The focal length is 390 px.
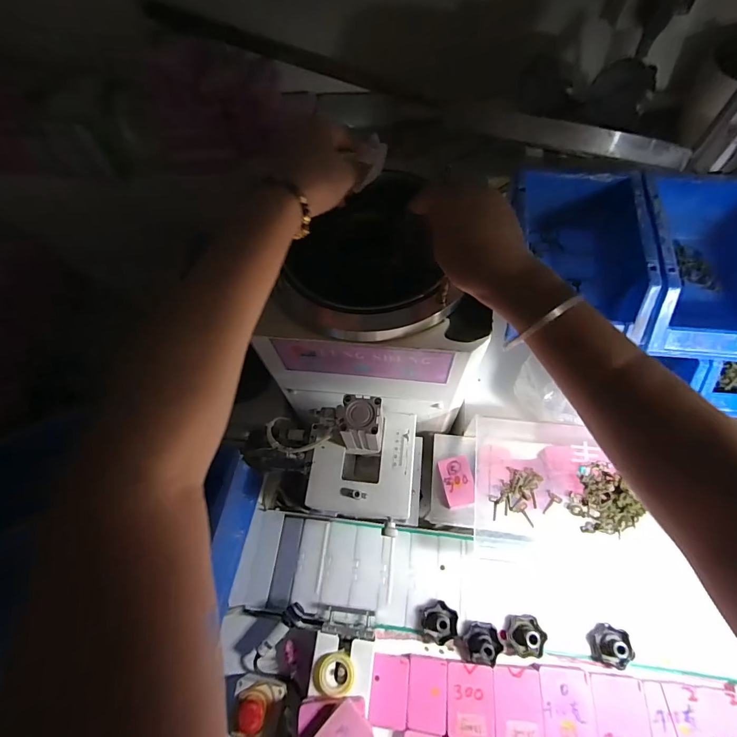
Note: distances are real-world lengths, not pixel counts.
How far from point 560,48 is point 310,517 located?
2.390ft

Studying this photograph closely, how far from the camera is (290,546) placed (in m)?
0.559

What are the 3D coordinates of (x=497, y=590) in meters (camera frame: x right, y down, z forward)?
(0.172, 0.296, 0.524)

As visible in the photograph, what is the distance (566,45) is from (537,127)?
0.280 metres

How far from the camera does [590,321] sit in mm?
261

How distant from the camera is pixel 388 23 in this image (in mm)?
570

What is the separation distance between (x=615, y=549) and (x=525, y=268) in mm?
431

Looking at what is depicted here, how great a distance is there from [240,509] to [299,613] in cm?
15.6

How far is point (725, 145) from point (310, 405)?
1.776 feet

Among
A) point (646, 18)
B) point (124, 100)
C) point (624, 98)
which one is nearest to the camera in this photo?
point (624, 98)

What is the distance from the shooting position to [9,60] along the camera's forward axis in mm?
569

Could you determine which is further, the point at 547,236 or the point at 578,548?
the point at 578,548

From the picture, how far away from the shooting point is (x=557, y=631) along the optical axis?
1.644 ft

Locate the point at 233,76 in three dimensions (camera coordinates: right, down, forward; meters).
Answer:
(-0.190, -0.411, 0.553)

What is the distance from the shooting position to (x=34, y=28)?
1.872ft

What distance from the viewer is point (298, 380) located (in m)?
0.537

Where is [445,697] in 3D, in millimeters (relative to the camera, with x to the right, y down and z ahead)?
(91, 389, 464)

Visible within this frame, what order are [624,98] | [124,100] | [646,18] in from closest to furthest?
[624,98] → [646,18] → [124,100]

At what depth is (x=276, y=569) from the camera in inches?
21.83

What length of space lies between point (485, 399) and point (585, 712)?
0.401 meters

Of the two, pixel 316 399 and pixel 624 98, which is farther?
pixel 316 399

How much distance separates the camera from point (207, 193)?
24.16 inches

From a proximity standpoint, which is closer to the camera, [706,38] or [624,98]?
[624,98]
